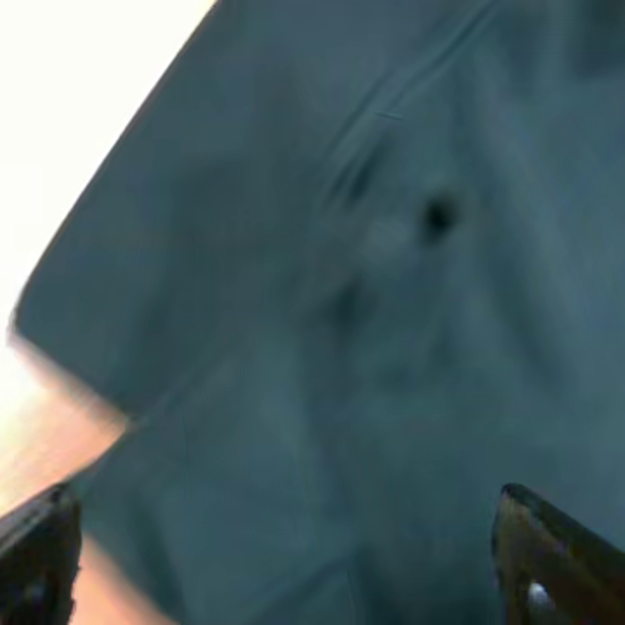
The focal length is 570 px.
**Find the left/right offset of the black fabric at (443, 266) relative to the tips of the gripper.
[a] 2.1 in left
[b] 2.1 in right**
[b]

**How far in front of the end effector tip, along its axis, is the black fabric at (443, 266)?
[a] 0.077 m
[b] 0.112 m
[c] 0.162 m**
[b]

